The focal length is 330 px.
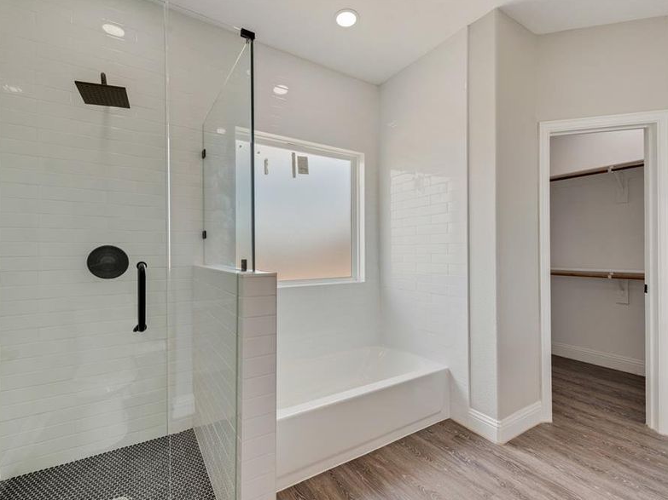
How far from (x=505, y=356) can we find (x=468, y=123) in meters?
1.57

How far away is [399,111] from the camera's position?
2.83 m

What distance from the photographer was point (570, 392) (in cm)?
279

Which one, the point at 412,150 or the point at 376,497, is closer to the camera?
the point at 376,497

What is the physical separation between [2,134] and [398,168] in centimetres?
252

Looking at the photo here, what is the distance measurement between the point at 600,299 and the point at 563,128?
2.08 metres

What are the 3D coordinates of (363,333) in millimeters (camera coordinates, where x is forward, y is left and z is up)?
(2897, -252, -740)

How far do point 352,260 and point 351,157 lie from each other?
931 millimetres

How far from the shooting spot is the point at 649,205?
2217 millimetres

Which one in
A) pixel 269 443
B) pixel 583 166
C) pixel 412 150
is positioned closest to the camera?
pixel 269 443

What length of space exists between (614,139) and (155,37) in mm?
4023

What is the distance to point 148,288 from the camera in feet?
6.18

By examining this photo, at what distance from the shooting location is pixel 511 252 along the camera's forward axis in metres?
2.17

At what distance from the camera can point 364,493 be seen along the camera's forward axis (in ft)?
5.26

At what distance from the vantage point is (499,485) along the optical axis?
5.49ft

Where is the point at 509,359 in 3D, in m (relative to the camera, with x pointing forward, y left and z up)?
(2.16, -1.14, -0.72)

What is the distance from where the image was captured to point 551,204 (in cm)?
386

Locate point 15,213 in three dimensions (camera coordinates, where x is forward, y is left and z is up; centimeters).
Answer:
(156, 157, 18)

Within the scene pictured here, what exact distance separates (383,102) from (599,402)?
3020mm

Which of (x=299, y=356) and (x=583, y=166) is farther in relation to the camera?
(x=583, y=166)

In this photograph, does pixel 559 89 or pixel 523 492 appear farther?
pixel 559 89

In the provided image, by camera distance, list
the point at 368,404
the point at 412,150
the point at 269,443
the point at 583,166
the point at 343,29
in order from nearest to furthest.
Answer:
the point at 269,443 → the point at 368,404 → the point at 343,29 → the point at 412,150 → the point at 583,166

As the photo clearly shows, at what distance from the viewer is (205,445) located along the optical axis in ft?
5.61
